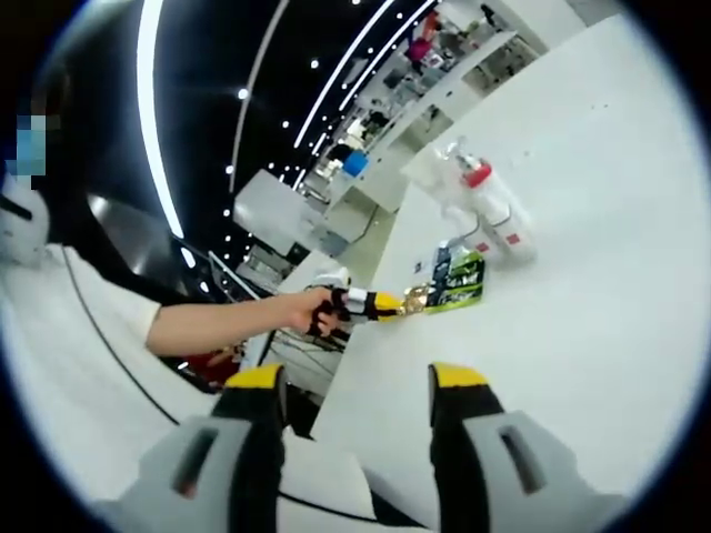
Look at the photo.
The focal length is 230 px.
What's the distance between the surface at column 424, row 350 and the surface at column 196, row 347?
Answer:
0.39 m
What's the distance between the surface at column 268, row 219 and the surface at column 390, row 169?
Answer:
2.70 m
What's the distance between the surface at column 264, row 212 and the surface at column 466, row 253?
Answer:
4.48 m
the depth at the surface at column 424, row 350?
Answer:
0.33 m
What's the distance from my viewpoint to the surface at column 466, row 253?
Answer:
0.36 m
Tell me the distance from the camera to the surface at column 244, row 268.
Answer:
4.77 m
